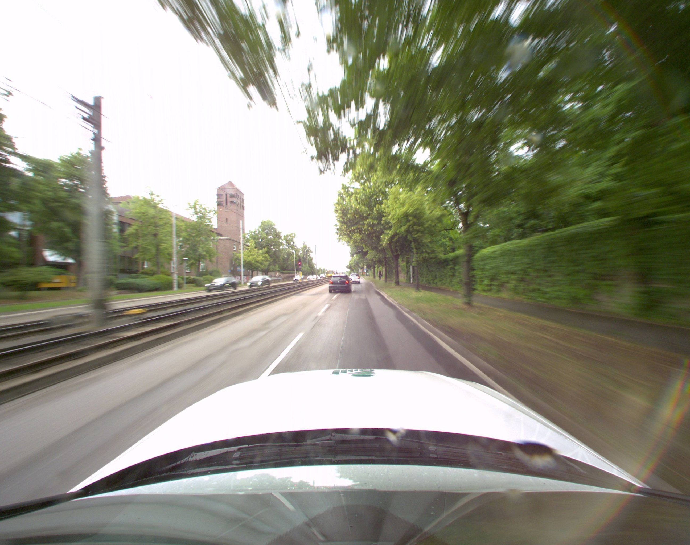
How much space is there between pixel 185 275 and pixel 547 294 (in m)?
60.1

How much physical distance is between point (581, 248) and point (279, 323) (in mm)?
9899

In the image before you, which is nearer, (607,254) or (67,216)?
(607,254)

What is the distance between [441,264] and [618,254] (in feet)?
44.5

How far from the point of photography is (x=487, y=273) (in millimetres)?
13916

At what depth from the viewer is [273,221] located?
6619cm

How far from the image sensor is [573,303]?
857 cm

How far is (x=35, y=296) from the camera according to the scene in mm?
19611

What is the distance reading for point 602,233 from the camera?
7.65m

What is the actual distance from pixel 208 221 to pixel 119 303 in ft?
93.7

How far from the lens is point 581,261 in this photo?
27.8ft

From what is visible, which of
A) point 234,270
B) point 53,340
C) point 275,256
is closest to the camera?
point 53,340

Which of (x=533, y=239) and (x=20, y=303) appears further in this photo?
(x=20, y=303)

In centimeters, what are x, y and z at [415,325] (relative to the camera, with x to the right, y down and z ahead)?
(186, 152, 730)

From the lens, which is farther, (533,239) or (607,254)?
(533,239)

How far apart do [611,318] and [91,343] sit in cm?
1315

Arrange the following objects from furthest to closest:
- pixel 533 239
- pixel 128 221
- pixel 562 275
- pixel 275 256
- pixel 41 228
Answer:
pixel 275 256, pixel 128 221, pixel 41 228, pixel 533 239, pixel 562 275

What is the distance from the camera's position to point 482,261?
14.3 meters

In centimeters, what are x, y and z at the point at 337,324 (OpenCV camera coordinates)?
(-35, 155, 752)

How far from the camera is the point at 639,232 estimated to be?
6.65 m

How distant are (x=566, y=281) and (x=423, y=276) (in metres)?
17.4

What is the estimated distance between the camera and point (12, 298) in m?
18.2

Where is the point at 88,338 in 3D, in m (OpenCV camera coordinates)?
(-6.69, 1.72, 6.60)
